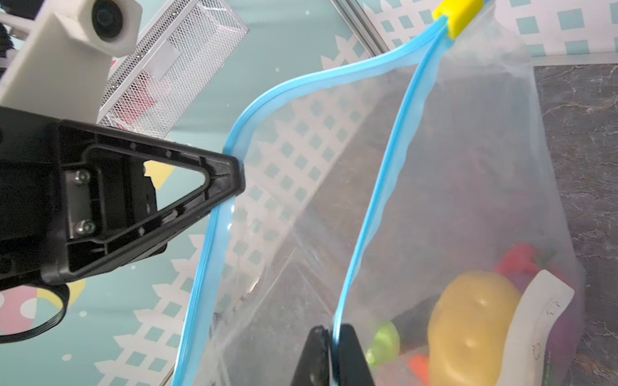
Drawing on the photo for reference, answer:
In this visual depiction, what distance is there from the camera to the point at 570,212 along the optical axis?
32.1 cm

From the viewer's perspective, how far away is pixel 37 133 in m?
0.139

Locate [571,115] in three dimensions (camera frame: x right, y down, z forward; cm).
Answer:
(34.5, -9.6, 36.7)

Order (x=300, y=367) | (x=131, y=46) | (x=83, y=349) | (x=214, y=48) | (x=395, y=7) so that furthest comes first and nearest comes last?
(x=83, y=349) > (x=395, y=7) > (x=214, y=48) > (x=131, y=46) > (x=300, y=367)

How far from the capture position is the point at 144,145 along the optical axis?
14.9cm

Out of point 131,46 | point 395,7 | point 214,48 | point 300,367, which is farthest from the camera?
point 395,7

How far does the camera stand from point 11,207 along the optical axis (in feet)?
0.453

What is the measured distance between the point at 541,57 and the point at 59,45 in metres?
0.611

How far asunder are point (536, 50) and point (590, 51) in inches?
2.92

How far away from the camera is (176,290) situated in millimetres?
718

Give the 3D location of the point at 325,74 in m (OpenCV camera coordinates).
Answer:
(0.006, -0.038, 0.100)

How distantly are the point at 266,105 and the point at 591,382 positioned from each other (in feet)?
1.137

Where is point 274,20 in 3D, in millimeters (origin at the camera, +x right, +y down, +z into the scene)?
(-72, -347, 638)

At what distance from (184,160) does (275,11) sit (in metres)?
0.597

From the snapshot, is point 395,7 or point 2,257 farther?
point 395,7

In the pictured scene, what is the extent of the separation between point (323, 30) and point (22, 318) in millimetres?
790

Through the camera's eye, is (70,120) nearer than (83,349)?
Yes

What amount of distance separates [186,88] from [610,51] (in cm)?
62.5

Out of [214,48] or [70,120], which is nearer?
[70,120]

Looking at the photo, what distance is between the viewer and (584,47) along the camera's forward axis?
16.09 inches

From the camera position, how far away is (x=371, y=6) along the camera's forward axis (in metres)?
0.655

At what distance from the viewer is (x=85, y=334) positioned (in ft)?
2.178

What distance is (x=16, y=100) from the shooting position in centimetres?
14.8
